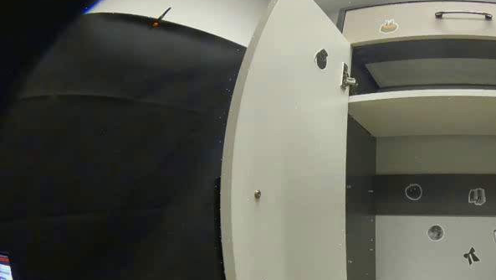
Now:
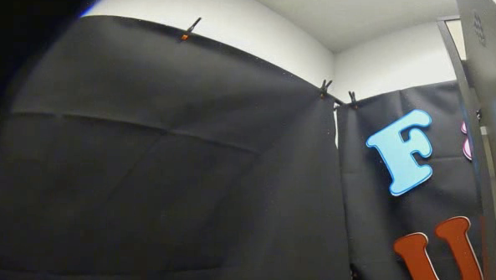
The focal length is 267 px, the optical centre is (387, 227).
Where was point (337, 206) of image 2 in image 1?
hidden
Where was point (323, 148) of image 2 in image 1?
hidden
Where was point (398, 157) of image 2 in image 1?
hidden
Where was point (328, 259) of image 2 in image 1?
hidden
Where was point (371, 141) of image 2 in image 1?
hidden
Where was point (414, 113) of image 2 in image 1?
hidden
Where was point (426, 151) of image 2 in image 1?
hidden
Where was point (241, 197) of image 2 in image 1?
[187, 150]
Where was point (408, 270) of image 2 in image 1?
hidden
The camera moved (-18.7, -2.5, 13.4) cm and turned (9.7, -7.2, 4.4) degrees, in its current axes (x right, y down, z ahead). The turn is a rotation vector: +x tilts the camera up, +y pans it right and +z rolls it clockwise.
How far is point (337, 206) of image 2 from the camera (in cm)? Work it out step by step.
Match in image 1: hidden, so can't triangulate
Depth by eye ≈ 98.1 cm
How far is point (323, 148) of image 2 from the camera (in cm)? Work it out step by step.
Match in image 1: hidden, so can't triangulate
Depth by eye ≈ 95.0 cm
